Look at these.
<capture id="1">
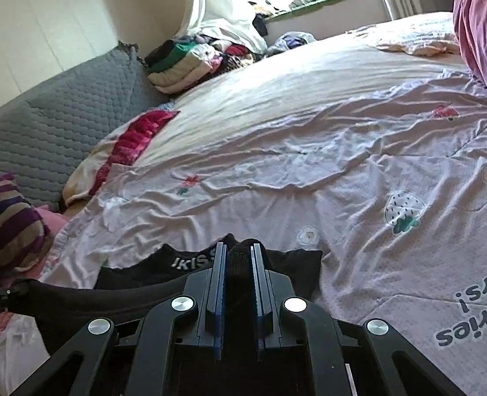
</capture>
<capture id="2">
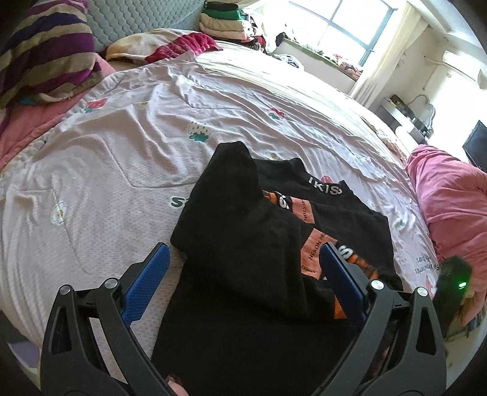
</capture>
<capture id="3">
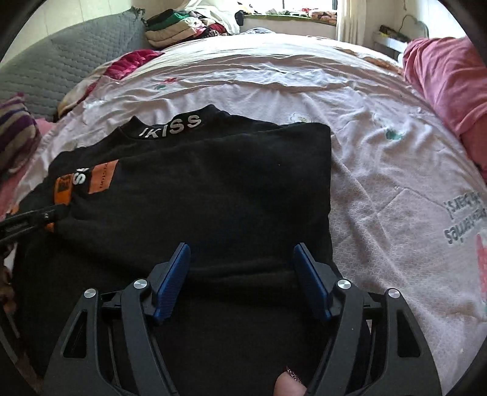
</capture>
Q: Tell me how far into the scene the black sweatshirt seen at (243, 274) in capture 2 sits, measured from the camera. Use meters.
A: approximately 0.17 meters
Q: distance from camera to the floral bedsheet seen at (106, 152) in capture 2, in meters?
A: approximately 0.24 meters
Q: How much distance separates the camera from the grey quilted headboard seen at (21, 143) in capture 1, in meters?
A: approximately 0.89 meters
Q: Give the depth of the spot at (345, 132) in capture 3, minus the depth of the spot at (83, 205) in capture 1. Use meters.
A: -0.70 meters
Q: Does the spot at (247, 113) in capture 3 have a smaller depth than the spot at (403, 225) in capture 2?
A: yes
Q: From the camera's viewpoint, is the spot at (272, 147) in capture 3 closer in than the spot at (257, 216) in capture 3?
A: no
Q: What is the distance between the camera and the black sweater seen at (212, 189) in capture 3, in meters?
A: approximately 0.15 meters
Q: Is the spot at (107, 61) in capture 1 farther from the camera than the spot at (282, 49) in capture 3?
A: yes
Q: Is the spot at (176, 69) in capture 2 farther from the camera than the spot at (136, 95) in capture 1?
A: no
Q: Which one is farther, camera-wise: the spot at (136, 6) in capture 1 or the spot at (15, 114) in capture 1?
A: the spot at (136, 6) in capture 1
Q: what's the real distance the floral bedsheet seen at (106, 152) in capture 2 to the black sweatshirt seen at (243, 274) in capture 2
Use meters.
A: approximately 0.27 meters
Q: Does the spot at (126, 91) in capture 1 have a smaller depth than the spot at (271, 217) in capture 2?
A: no
